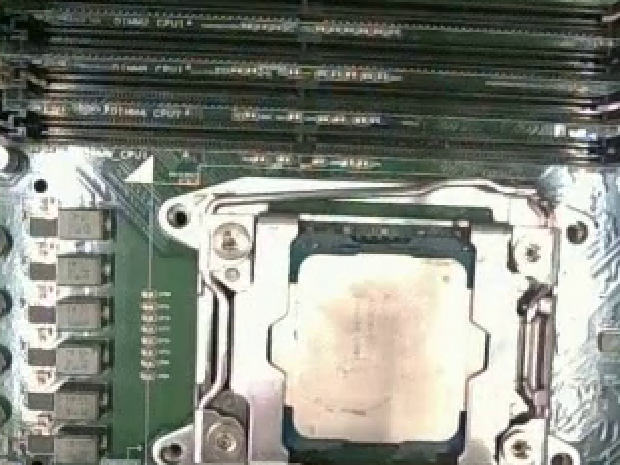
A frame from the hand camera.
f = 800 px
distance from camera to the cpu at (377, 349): 0.18 m
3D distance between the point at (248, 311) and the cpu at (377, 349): 0.03 m
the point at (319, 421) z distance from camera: 0.18 m
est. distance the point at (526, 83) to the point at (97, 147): 0.10 m
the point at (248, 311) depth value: 0.18 m
